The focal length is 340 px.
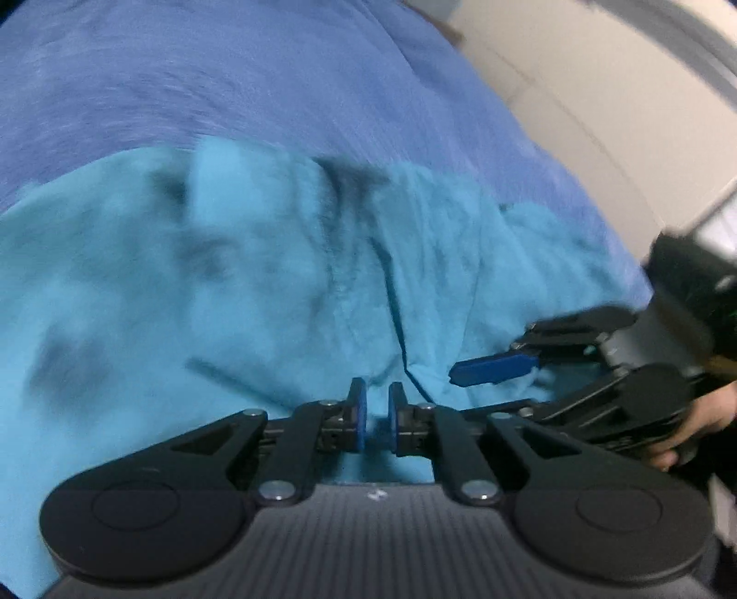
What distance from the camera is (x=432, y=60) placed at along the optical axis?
808mm

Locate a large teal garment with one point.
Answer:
(231,277)

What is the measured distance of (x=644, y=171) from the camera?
980mm

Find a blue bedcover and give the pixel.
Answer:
(231, 69)

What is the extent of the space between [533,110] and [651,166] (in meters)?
0.666

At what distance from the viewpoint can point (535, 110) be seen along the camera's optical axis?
1.366 m

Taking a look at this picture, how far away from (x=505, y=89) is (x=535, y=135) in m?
0.350

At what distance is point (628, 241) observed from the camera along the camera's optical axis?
110.7 centimetres

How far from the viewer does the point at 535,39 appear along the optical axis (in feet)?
4.010

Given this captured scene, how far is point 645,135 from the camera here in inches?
36.77

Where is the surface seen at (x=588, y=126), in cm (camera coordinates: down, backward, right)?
(-79.0, -114.3, 92.7)

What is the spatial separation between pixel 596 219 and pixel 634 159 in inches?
34.80

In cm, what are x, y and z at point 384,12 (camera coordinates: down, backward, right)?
(-110.3, -93.9, 2.9)

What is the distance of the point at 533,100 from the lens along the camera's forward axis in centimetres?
135.5

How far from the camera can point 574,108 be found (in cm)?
117.7
